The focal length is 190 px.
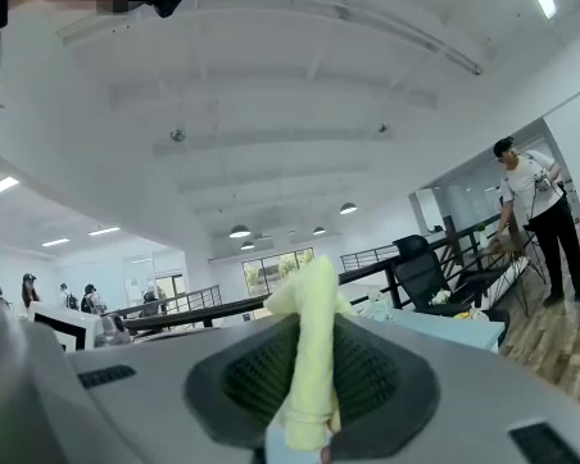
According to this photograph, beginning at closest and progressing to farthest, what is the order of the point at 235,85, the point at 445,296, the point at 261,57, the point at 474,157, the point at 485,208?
the point at 445,296 < the point at 261,57 < the point at 235,85 < the point at 474,157 < the point at 485,208

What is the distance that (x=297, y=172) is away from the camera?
5.202 metres

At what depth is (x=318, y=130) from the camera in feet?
12.570

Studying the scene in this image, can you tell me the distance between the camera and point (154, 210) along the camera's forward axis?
11.943 feet

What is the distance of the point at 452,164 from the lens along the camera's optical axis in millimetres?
2999

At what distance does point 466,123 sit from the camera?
2405 millimetres

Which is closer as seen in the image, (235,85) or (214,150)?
(235,85)

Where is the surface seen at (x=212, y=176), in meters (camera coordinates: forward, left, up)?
(4.559, 1.966, 1.366)

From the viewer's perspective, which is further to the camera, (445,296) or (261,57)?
(261,57)

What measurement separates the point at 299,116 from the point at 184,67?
2.132m

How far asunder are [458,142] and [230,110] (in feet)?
14.382

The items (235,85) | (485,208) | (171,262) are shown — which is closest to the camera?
(235,85)

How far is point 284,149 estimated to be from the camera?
4.133 meters

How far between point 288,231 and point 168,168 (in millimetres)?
4150

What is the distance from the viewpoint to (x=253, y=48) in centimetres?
174.5

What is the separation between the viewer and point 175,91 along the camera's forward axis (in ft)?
6.780

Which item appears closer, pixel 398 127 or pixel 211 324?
pixel 211 324

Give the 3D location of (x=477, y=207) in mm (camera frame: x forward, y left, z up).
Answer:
(3369, -4587, 530)

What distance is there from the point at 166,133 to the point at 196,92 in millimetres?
1065

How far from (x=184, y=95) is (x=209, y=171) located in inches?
87.34

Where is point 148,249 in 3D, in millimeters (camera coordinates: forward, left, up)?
(4833, 3976, -538)

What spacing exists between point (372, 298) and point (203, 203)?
551.2 centimetres

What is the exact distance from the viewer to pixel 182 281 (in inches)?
197.02
